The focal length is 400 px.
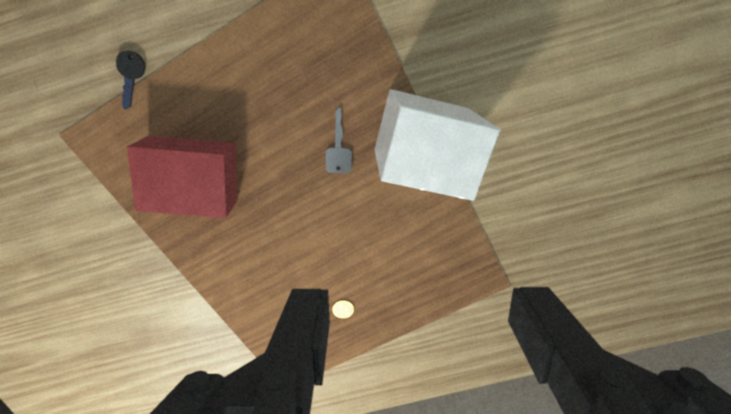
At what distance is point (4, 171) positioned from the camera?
13.53 inches

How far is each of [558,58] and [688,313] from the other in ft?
1.05

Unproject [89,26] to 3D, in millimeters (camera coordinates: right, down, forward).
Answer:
(-207, -135, 302)

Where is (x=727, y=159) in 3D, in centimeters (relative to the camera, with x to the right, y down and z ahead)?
(32.6, -4.2, 36.1)

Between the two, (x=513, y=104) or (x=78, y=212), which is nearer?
(x=513, y=104)

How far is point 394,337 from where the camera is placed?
16.84 inches

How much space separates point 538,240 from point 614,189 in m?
0.08

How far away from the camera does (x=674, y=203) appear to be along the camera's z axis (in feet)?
1.24

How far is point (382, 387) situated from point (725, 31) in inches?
17.98

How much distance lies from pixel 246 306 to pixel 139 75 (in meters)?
0.23

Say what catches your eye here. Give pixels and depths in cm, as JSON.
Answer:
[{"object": "key", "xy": [338, 152], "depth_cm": 34.2}, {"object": "coin", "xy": [343, 309], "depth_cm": 40.8}, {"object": "block", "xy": [434, 145], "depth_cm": 26.2}]

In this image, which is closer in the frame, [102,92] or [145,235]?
[102,92]

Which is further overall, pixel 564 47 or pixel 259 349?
pixel 259 349

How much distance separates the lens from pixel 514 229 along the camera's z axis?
38.2 cm

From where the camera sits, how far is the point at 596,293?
1.363 feet

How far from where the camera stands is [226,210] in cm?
32.6

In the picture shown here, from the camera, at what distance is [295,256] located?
1.261 ft

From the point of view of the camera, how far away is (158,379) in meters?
0.44
